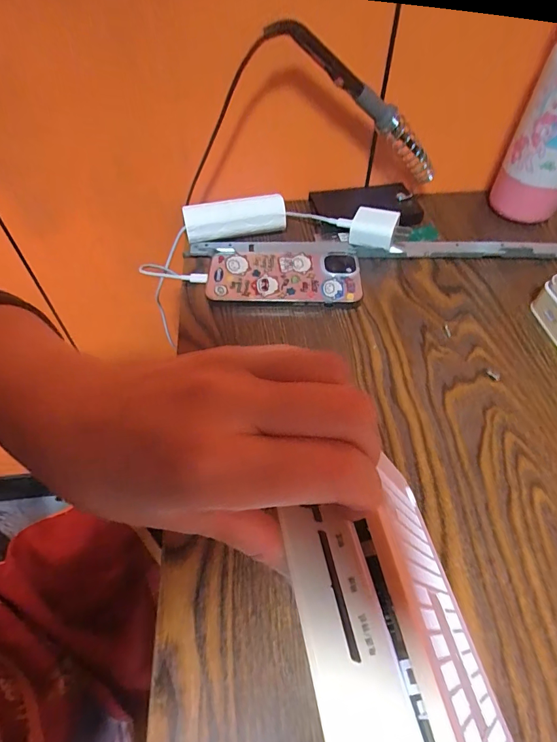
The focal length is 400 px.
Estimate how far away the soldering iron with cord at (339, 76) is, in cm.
40.4
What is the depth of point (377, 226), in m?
0.394
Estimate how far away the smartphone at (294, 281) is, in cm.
38.0
